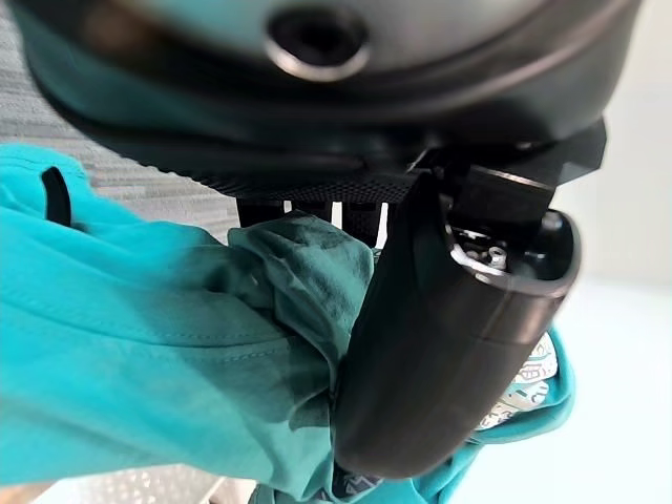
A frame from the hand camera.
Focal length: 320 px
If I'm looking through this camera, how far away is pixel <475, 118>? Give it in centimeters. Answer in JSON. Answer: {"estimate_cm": 5.4}
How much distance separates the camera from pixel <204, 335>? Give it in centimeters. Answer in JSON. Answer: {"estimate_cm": 8.2}
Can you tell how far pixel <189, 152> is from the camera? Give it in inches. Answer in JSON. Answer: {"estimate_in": 2.5}
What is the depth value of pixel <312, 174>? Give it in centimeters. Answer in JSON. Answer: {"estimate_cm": 7.3}
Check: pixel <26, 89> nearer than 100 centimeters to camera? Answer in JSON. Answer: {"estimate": true}
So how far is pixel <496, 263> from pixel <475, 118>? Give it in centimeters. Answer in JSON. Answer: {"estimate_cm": 2.6}
